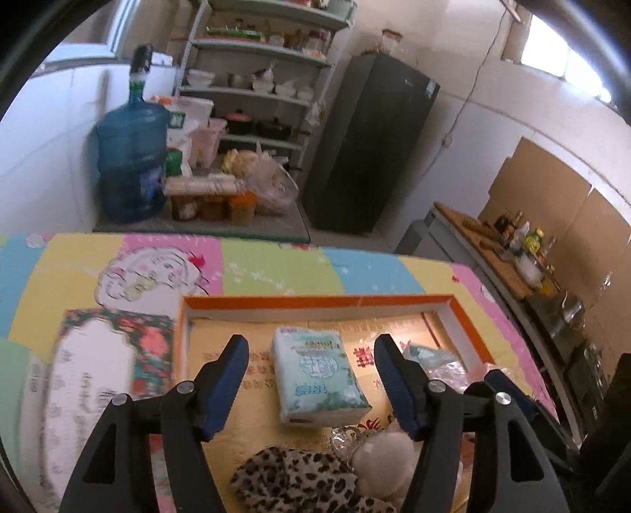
front-most of pixel 315,96, pixel 227,427 = pixel 227,427
d(pixel 256,199, pixel 324,245) (centimetres) = 104
straight-line distance pixel 420,195 to pixel 227,427 (centimetres) = 197
proximity winner pixel 105,300 vs pixel 420,195 = pixel 105,300
camera depth of pixel 256,199 (centimetres) = 79
pixel 343,319 depth (from camera) (centimetres) = 22
